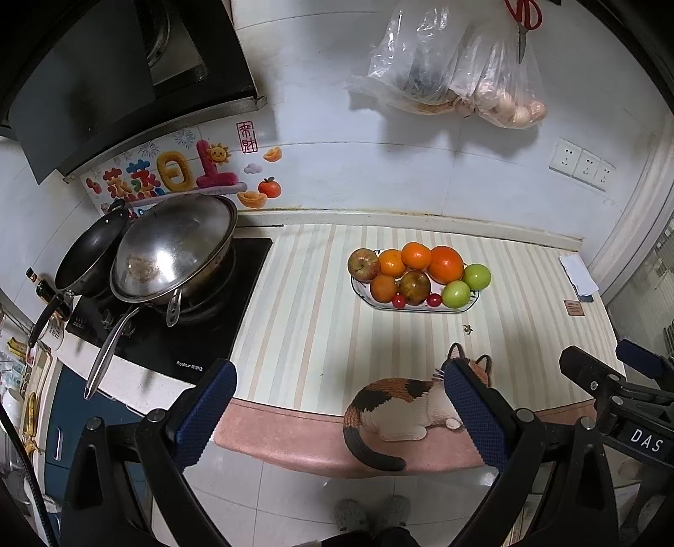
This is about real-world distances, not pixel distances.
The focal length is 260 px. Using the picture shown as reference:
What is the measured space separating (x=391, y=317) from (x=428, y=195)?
31.9cm

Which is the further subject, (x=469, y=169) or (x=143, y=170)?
(x=143, y=170)

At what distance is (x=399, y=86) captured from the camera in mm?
288

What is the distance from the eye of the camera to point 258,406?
0.395 meters

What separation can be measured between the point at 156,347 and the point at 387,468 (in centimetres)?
51.9

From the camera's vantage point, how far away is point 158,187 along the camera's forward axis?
0.607 m

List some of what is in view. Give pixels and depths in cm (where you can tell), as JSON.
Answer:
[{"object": "patterned oval plate", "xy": [418, 306], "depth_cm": 49.1}, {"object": "black pan", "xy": [91, 253]}, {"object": "wok", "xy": [175, 248], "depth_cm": 38.6}, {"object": "brownish fruit", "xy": [413, 287], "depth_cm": 46.4}, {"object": "red apple", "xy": [363, 263], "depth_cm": 48.6}, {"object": "folded cloth", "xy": [578, 273]}]

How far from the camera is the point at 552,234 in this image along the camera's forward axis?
57.5 cm

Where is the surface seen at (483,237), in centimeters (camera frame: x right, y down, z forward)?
(40.1, -13.1, 62.6)

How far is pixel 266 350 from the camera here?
461 millimetres

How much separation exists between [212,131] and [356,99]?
0.339 m

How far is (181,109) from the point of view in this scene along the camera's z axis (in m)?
0.354

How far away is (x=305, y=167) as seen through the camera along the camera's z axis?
0.556 meters

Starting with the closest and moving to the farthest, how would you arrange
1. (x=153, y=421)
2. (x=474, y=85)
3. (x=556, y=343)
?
(x=153, y=421) → (x=474, y=85) → (x=556, y=343)

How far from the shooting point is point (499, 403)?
0.242 feet

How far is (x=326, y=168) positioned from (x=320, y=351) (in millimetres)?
403

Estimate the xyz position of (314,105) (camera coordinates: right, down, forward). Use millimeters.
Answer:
(-47, -365, 431)

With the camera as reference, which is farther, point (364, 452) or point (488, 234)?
point (488, 234)
